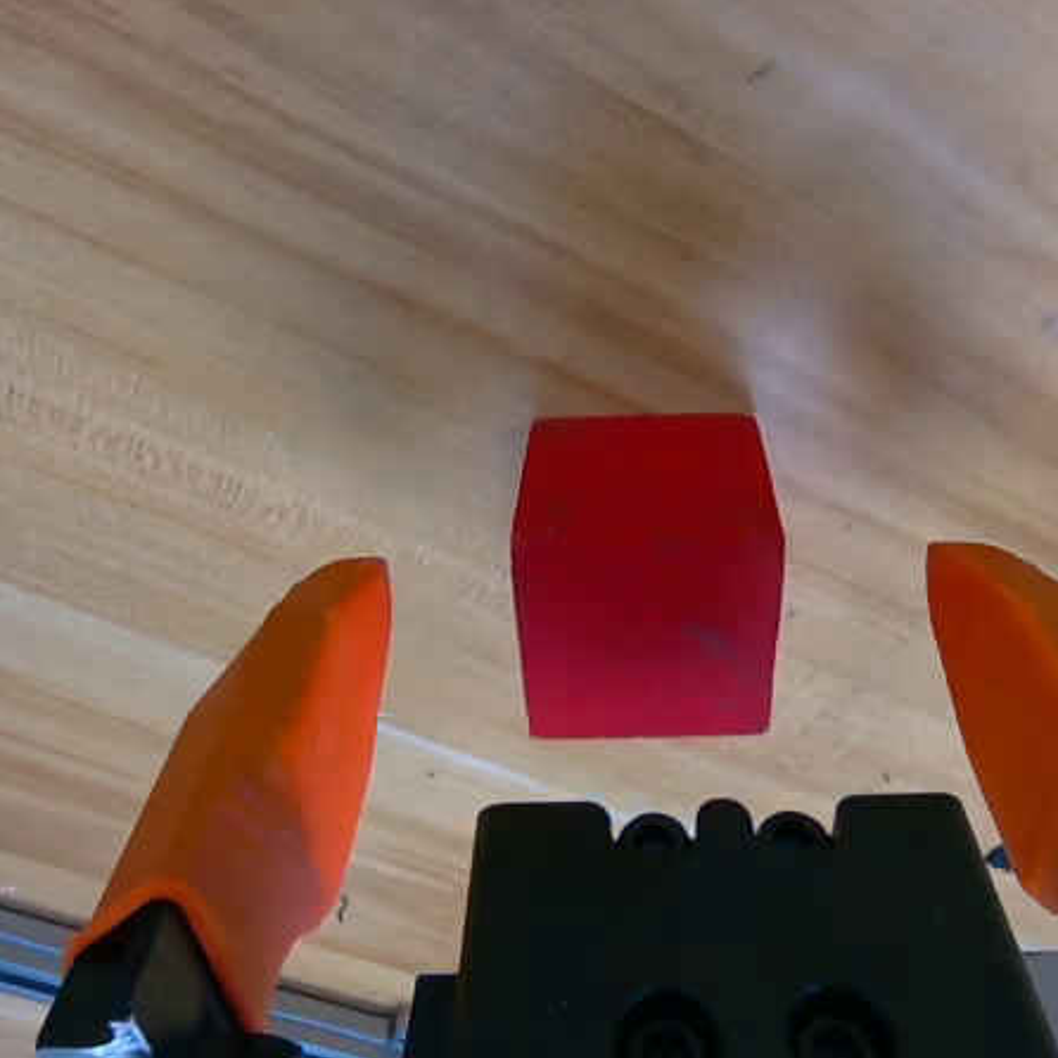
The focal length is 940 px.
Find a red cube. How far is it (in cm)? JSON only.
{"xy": [648, 537], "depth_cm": 13.1}
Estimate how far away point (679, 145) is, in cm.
14.2
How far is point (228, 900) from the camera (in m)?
0.086
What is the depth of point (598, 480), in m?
0.146
